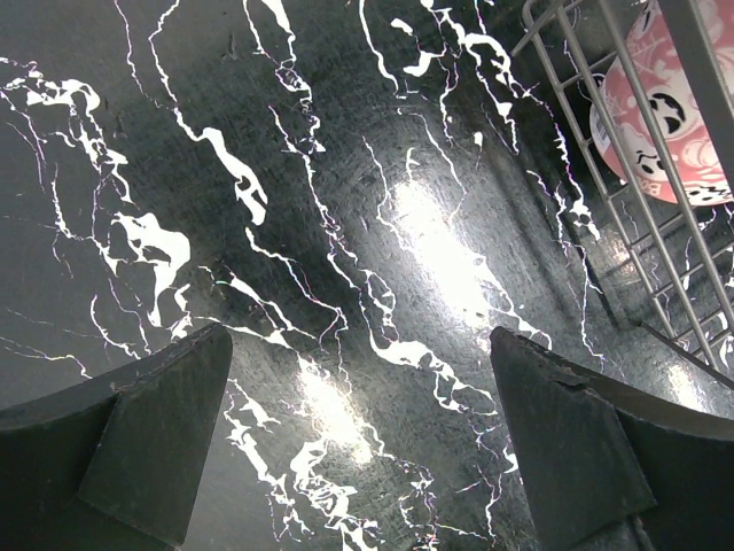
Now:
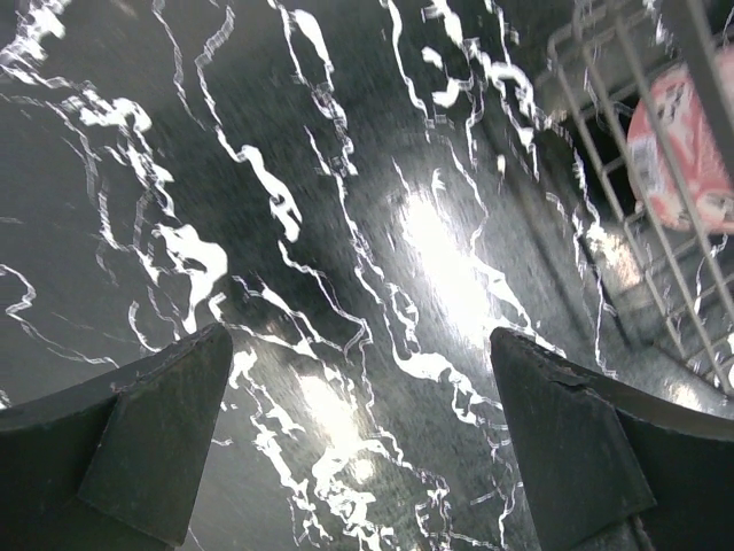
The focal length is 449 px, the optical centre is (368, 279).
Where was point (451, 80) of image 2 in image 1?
[423, 53]
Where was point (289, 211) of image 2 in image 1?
[254, 194]
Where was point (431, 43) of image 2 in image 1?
[401, 13]
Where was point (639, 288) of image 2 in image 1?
[625, 267]
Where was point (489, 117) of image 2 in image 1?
[464, 89]
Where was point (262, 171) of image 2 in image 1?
[223, 153]
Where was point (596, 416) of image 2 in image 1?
on the gripper
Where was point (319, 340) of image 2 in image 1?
[291, 329]
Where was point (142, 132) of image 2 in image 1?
[93, 113]
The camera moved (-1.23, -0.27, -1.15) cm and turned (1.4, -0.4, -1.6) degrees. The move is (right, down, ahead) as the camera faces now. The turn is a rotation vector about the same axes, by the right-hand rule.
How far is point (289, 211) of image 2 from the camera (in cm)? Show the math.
Match in image 1: (254, 194)
Lens distortion: small
Without the rotation = (254, 194) rotated by (-1.4, 0.4, 1.6) degrees = (260, 202)
Disparity in x = 260 - 289 = -29 px
Pixels from centre = 260 - 368 = -108 px
Depth = (focal length * move right - pixels from centre * move ahead) / disparity = (449 * (-1.23) - (-108) * (-1.15)) / (-29) = (-552.27 - 124.2) / (-29) = -676.47 / (-29) = 23.3 cm
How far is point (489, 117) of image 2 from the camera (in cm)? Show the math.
Match in image 1: (464, 89)
Lens distortion: small
Without the rotation = (464, 89) rotated by (-1.4, 0.4, 1.6) degrees = (471, 104)
Disparity in x = 471 - 489 = -18 px
Pixels from centre = 471 - 368 = 103 px
Depth = (focal length * move right - pixels from centre * move ahead) / disparity = (449 * (-1.23) - 103 * (-1.15)) / (-18) = (-552.27 - (-118.45)) / (-18) = -433.82 / (-18) = 24.1 cm
